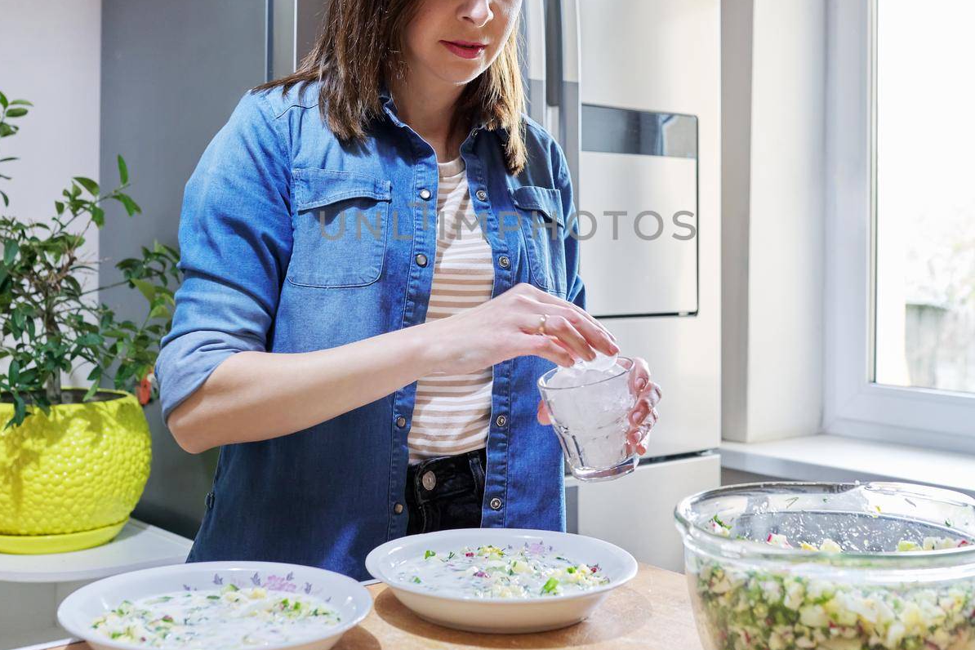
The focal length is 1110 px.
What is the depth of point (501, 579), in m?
0.916
